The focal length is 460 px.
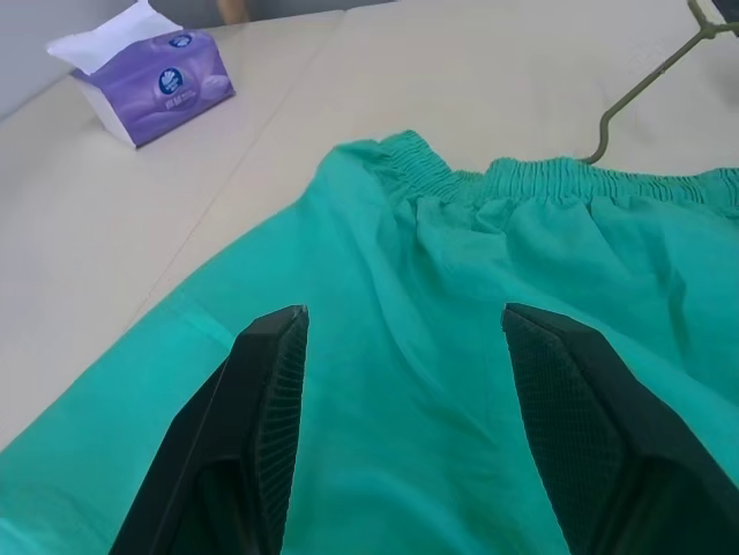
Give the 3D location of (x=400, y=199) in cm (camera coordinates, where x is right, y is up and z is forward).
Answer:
(1.7, 4.5, 25.7)

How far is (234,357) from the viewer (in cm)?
7.5

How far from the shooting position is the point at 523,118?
0.330 meters

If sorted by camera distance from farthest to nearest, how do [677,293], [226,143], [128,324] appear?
[226,143], [128,324], [677,293]

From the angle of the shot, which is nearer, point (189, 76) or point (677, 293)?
point (677, 293)

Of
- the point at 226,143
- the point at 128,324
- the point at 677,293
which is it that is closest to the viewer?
the point at 677,293

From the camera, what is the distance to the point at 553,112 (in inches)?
12.86

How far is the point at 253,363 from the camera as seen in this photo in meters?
0.074

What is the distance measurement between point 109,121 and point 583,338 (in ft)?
1.589

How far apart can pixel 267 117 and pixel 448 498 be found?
375mm

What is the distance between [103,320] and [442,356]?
20.5 cm

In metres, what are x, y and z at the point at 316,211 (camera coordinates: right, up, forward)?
(-0.030, 0.038, 0.256)

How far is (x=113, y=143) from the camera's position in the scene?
1.465 feet

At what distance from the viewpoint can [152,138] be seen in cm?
43.1

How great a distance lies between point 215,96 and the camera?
455 millimetres

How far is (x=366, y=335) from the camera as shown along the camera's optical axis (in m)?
0.201

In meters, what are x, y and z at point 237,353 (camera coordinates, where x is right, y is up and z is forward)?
(-0.022, -0.012, 0.076)

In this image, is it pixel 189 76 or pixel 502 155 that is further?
pixel 189 76

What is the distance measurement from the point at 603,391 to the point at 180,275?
26.6cm

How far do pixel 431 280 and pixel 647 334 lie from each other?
0.301ft

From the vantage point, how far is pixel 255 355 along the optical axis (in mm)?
75

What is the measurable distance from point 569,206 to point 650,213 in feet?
0.118

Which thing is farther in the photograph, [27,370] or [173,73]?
[173,73]
